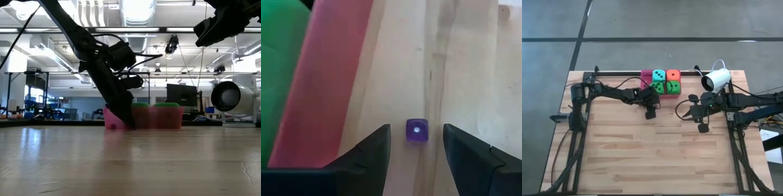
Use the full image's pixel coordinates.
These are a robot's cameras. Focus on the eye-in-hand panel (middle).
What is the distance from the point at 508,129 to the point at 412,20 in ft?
0.33

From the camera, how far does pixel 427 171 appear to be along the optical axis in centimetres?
10.7

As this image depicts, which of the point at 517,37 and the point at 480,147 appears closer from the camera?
the point at 480,147

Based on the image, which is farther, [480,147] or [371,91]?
[371,91]

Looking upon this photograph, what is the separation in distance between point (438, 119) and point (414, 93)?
24 millimetres

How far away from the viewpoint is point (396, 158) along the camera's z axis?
11.1cm

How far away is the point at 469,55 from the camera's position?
0.12 m

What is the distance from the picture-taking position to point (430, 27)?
0.428ft

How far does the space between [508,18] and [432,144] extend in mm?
108

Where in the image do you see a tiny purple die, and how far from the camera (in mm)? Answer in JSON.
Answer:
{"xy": [416, 131], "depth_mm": 101}

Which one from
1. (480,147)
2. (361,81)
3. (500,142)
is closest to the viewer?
(480,147)

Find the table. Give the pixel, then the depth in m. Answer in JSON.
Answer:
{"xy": [471, 81], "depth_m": 0.117}

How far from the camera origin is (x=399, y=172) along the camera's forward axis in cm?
10.9

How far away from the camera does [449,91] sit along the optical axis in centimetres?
11.7

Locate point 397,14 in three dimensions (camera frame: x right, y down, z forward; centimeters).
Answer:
(0.5, -6.4, 13.6)

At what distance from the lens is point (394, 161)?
0.11 metres

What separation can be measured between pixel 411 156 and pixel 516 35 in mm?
112

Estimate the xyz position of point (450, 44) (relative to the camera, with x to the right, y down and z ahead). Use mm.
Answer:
(43, -39, 125)

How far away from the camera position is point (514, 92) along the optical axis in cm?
11.1
